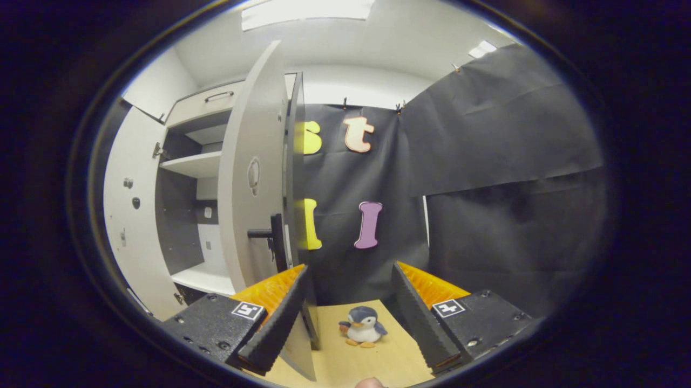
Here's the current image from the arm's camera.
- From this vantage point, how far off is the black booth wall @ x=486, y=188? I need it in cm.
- Its depth is about 51.3 centimeters.
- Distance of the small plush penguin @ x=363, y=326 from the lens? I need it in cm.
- Its depth is about 44.3 centimeters.
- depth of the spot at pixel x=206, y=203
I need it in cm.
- The camera is 55.2 centimeters from the spot at pixel x=206, y=203.
